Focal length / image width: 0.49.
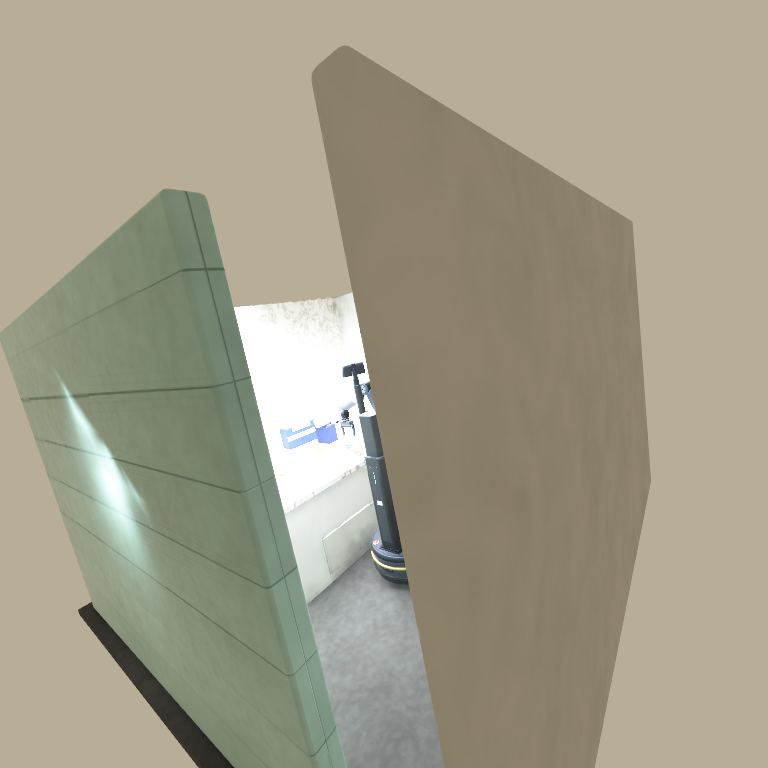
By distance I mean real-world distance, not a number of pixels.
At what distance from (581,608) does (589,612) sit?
0.465 ft

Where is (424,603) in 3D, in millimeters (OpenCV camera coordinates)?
(78, 423, 741)

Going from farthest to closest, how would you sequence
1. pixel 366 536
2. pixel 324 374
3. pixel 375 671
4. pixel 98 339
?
pixel 324 374 → pixel 366 536 → pixel 375 671 → pixel 98 339

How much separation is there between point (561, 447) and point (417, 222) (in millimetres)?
987

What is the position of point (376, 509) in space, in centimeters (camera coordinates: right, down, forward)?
(-5.4, 90.0, 275.7)

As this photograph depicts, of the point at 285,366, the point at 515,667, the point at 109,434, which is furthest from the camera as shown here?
the point at 285,366

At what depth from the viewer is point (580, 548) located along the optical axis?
4.837 ft

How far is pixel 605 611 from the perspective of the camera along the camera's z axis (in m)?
1.782

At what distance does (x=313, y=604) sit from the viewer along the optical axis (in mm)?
2750

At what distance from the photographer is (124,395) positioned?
56.75 inches

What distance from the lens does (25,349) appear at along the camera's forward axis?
2329 millimetres

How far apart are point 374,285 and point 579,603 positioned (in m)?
1.471

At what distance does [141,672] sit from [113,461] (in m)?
1.650

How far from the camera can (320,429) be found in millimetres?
3871

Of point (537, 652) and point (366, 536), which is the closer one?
point (537, 652)

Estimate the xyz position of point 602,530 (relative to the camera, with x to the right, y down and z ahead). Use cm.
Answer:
(102.0, 68.4, 179.5)

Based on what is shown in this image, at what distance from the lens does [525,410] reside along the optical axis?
1.068 metres

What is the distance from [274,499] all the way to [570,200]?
158.0cm

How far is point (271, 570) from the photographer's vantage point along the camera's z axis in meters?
1.113

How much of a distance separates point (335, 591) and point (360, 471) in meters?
0.902

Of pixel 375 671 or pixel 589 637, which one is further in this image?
pixel 375 671

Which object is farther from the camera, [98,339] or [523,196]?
[98,339]

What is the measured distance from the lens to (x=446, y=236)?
30.00 inches
